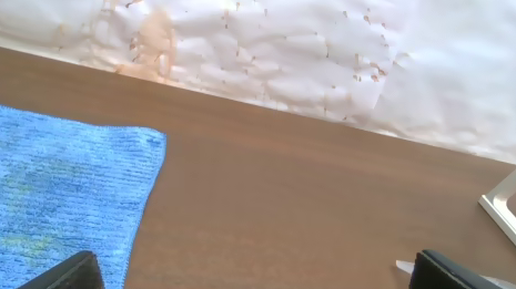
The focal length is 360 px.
Looking down from my wrist, is the blue cloth at (x=27, y=184) off to my left? Reply YES or NO.
YES
tcp to the blue cloth at (x=27, y=184) along the approach axis, how far
around 0.191 meters
